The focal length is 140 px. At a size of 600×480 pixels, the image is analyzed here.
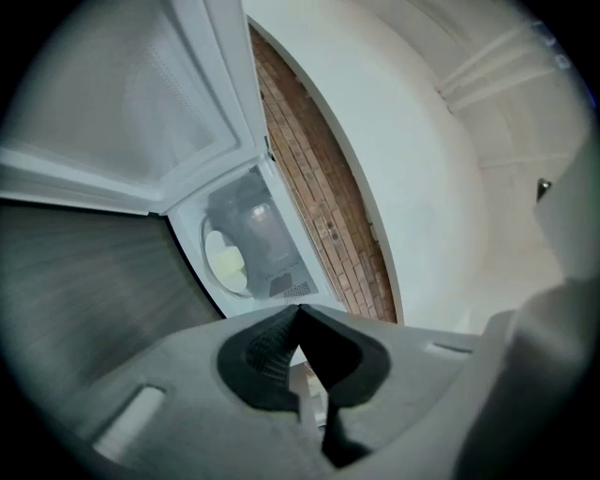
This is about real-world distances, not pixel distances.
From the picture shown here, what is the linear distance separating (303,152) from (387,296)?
1.14m

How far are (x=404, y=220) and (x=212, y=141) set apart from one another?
0.93 m

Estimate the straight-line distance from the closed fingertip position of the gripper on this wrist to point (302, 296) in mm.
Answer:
192

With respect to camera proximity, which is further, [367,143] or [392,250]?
[392,250]

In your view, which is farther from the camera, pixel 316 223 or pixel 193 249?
pixel 316 223

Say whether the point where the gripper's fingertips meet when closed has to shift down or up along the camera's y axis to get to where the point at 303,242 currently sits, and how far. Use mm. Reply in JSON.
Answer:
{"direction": "up", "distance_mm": 46}

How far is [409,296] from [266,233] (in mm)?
1044

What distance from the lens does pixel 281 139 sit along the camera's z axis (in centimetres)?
68.2

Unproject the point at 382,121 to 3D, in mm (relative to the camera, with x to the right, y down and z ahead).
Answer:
(482, -691, 620)

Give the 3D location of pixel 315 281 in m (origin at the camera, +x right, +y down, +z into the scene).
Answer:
(0.031, 0.088, 0.279)

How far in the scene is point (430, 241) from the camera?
76.7 centimetres

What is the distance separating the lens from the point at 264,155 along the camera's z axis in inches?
8.67

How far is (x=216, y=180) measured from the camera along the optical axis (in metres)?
0.22

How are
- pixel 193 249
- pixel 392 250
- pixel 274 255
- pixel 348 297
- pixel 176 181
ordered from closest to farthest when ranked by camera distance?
pixel 176 181, pixel 193 249, pixel 274 255, pixel 392 250, pixel 348 297

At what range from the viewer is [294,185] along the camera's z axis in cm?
72.8

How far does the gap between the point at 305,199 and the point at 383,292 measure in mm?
864

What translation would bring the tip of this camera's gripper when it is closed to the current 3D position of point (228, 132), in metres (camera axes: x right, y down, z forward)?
(-0.096, -0.184, 0.029)

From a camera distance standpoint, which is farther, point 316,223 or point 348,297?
point 348,297

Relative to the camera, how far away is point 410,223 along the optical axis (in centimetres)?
72.5

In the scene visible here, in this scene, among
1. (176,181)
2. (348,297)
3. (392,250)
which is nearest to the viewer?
(176,181)

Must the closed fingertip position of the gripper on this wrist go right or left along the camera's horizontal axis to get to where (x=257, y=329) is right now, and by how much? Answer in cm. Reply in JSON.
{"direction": "left", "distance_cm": 3.0}

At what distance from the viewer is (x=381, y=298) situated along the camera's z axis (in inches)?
36.32

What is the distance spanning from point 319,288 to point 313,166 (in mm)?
671

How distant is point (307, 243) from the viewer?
0.863 ft

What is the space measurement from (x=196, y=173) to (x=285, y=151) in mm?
641

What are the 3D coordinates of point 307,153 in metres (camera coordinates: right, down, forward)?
(0.039, -0.472, 0.711)

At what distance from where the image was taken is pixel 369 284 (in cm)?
88.6
